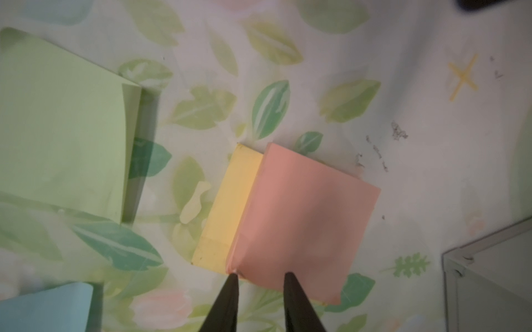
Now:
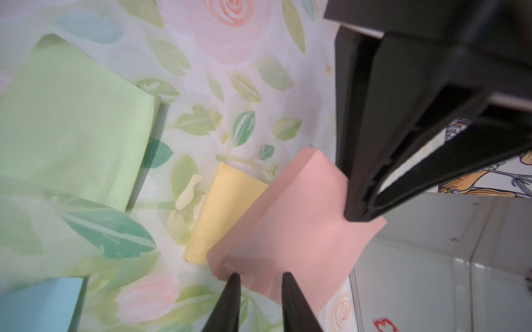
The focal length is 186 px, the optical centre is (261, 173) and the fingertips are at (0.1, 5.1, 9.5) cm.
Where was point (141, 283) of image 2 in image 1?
[152, 294]
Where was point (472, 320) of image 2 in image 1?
out of view
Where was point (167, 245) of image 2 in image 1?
[175, 260]
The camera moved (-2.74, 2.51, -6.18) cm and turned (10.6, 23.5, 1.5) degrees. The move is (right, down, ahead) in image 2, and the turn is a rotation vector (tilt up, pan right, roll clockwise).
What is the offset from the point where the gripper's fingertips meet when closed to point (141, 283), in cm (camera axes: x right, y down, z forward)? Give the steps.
Match in image 1: (152, 294)
Lens distortion: small
Corrected for the turn = (152, 294) rotated by (-10.6, -23.5, -1.5) degrees = (-38, 447)
Disparity in x = -38 − 141 = -179 px
Pixels from centre = -38 − 261 = -299 px
Depth = (focal length × move right − pixels from centre × move ahead) / disparity = (186 × (-2.74) − (-299) × (-6.18)) / (-179) = (-509.64 − 1847.82) / (-179) = -2357.46 / (-179) = 13.2 cm
Right of the camera ≈ -8.5 cm
Down from the camera ≈ 7.3 cm
Offset = (right, down, depth) − fingertips = (-8.5, 7.3, 13.2) − (0.1, 5.1, 9.5) = (-8.6, 2.2, 3.7) cm
Between the fingers? no
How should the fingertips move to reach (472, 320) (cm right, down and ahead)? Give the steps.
Match in image 1: out of view, so can't triangulate
Depth by eye ≈ 16.6 cm
Right of the camera ≈ 18.9 cm
Down from the camera ≈ 12.2 cm
Offset = (right, down, depth) − fingertips = (18.9, 12.2, 16.6) − (0.1, 5.1, 9.5) = (18.8, 7.1, 7.1) cm
Between the fingers? no
